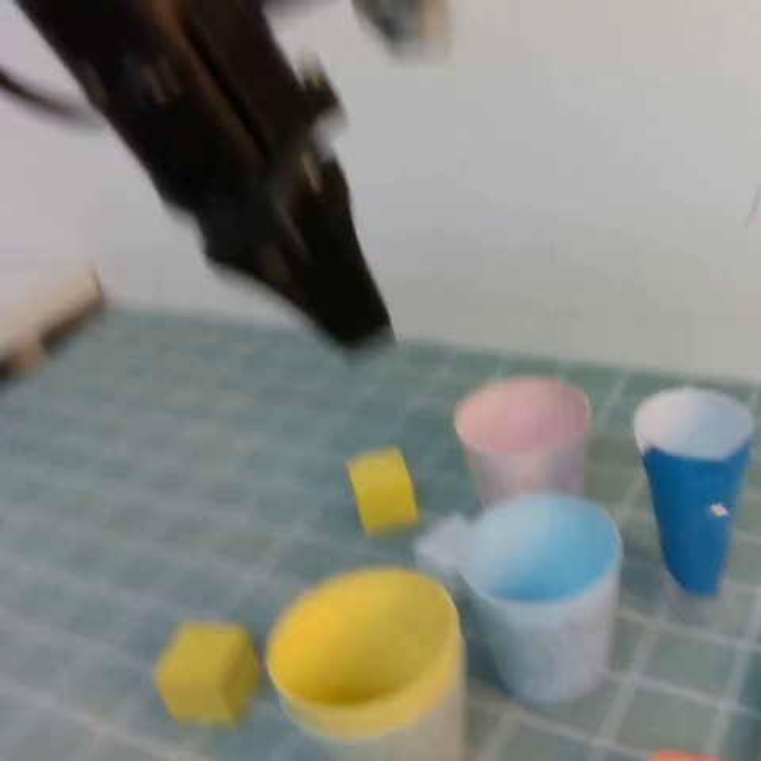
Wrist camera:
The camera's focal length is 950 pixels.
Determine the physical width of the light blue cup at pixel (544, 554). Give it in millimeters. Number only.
66
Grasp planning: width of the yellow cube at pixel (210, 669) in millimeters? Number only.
50
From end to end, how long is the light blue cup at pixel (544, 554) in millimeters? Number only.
97
